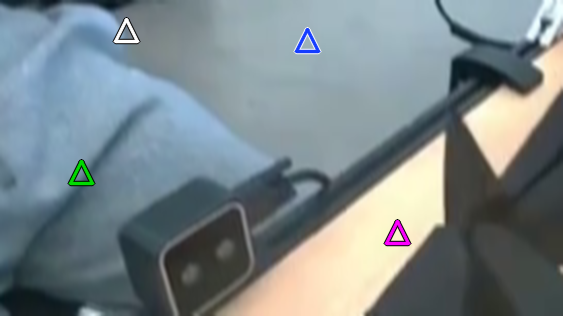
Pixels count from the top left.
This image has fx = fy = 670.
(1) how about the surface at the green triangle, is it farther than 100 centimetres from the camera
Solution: no
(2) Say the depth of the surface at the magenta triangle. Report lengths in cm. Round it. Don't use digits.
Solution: thirty-four centimetres
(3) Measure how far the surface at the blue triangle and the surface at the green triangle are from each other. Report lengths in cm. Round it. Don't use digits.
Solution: one hundred sixty-three centimetres
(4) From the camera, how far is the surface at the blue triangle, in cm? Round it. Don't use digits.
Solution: two hundred twelve centimetres
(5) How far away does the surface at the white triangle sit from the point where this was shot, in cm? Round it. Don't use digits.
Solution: two hundred twenty-four centimetres
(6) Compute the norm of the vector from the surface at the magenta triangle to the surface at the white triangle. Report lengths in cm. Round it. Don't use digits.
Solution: two hundred three centimetres
